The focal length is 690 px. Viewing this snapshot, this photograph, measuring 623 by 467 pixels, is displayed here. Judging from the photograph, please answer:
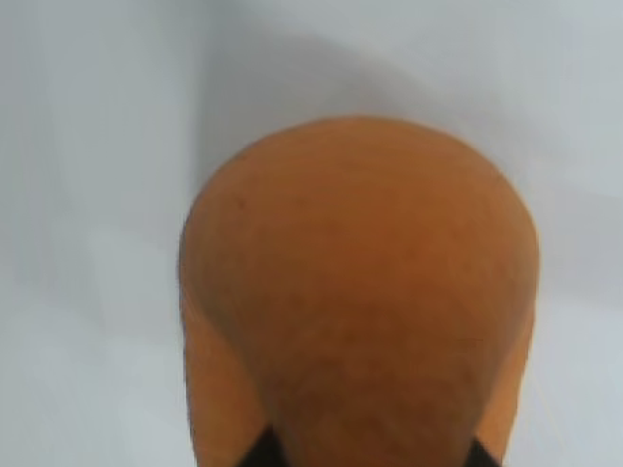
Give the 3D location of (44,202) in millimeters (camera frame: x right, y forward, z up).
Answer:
(-59, 160, 7)

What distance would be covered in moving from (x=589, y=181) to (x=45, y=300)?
0.405 feet

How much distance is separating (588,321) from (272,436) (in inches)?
3.16

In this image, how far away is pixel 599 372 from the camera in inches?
5.74

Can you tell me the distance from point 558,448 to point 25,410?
0.419ft

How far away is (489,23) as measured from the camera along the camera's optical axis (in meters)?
0.131

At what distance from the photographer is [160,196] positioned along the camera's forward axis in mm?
154

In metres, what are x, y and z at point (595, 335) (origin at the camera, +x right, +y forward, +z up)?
(0.060, 0.144, -0.022)

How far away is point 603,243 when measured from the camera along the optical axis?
5.43 inches

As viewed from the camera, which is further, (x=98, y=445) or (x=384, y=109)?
(x=98, y=445)

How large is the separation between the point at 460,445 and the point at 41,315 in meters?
0.113

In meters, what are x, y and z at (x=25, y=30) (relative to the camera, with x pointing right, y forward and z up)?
(-0.058, 0.148, 0.041)

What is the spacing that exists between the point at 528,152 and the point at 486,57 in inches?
0.80

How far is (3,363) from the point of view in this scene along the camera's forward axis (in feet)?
0.572

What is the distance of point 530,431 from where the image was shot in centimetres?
15.3

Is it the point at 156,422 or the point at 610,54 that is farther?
the point at 156,422

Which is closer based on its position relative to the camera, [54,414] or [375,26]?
[375,26]

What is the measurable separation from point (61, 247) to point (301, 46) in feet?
0.234

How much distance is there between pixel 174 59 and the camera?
145 mm

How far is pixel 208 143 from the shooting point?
0.488 ft

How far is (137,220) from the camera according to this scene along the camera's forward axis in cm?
15.7
